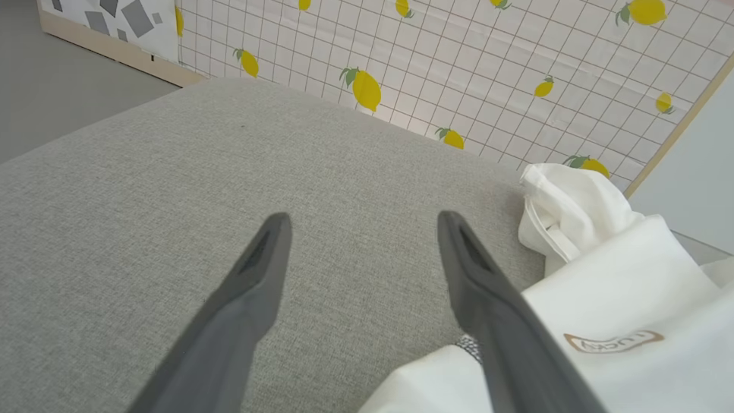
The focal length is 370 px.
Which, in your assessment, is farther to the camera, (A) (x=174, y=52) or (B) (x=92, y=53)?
(B) (x=92, y=53)

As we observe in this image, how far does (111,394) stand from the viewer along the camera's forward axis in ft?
0.50

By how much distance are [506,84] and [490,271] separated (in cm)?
85.2

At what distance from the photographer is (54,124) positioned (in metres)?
0.81

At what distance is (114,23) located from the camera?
101.5 centimetres

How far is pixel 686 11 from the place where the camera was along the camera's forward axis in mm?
680

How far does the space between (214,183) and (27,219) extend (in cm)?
11.2

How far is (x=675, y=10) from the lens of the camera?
68.4 cm

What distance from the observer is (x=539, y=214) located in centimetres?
29.3

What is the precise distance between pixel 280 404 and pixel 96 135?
0.27 meters

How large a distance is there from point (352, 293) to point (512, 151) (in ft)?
2.62

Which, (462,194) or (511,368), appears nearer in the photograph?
(511,368)

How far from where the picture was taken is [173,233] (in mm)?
224

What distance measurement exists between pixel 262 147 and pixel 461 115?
26.80 inches

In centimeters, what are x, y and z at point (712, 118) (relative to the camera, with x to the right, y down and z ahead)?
(83.7, -21.4, 89.7)

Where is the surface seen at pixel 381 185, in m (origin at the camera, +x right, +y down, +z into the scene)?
(0.012, -0.018, 0.314)

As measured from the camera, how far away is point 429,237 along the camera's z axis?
27.7 centimetres

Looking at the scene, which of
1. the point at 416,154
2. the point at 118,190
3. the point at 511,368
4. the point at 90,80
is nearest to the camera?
the point at 511,368

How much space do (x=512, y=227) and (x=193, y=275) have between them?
0.814 feet

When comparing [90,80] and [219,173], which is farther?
[90,80]

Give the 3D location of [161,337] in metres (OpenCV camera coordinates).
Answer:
(-0.100, 0.064, 0.176)

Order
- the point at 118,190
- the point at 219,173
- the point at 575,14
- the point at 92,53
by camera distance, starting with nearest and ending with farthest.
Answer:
the point at 118,190, the point at 219,173, the point at 575,14, the point at 92,53

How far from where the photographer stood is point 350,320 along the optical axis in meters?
0.21
